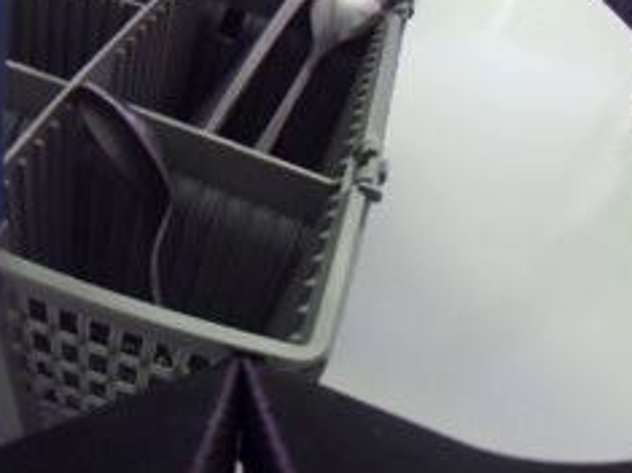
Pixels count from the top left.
<question>Distance between the spot at pixel (28, 339) and the spot at pixel (601, 92) please
Answer in metres.</question>
<answer>0.545</answer>
<question>For my depth test, please say which of the spot at pixel (439, 221) and the spot at pixel (423, 334) is the farther object.</question>
<answer>spot at pixel (439, 221)</answer>
<question>Would the spot at pixel (601, 92) be farther from the viewpoint than the spot at pixel (28, 339)? Yes or no?</question>
<answer>yes</answer>
<question>From where this photo was taken, how far away is the spot at pixel (571, 28)? Answer in metres.</question>
<answer>0.619</answer>
<question>Quick one: the spot at pixel (216, 240) nearer the lens than the spot at pixel (622, 412)? Yes or no?</question>
<answer>yes</answer>
